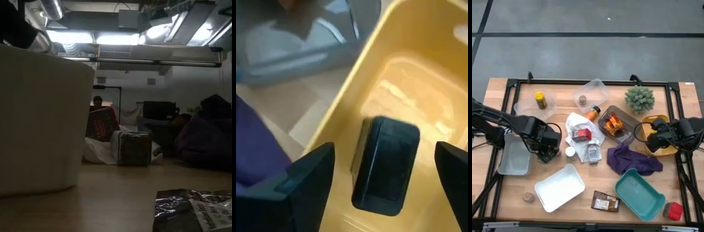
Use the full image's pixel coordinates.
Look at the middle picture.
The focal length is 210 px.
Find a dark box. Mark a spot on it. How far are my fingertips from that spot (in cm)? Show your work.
Where the fingertips would meet: at (389, 151), depth ≈ 10.9 cm
Dark box: at (385, 164), depth ≈ 12.7 cm
Forward = object depth - fingertip depth = 12.7 - 10.9 = 1.8 cm
Right of the fingertips ≈ -0.1 cm
Down from the fingertips ≈ 1.1 cm
Distance = √(forward² + right² + down²) = √(1.8² + (-0.1)² + 1.1²) = 2.1 cm
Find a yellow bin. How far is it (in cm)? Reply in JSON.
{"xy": [446, 84], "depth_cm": 21.7}
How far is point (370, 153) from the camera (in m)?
0.127
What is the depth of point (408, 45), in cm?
20.2
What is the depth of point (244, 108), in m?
0.192
